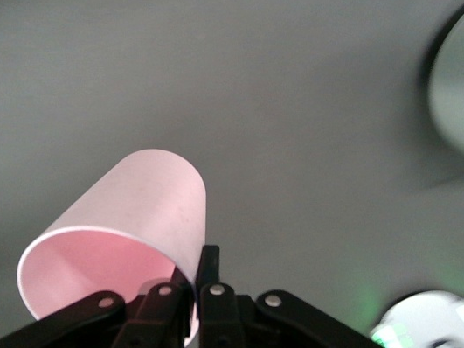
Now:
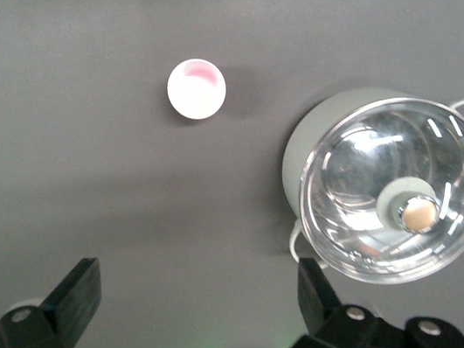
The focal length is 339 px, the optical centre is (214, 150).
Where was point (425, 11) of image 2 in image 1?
out of view
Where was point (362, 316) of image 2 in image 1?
on the gripper
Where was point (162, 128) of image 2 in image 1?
[282, 94]
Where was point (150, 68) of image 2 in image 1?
[254, 31]
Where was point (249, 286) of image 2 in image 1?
[403, 226]
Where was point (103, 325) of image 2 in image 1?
hidden
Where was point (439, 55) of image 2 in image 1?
out of view
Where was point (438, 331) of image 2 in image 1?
on the gripper
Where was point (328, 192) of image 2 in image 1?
out of view
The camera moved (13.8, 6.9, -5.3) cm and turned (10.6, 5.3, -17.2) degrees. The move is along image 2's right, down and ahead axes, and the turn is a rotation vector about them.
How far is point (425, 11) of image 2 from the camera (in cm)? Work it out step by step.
In image 1: out of view, so can't triangulate
Depth ~ 48.7 cm
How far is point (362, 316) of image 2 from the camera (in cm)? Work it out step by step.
In image 1: it moves with the camera, so can't triangulate
Depth ~ 10.2 cm
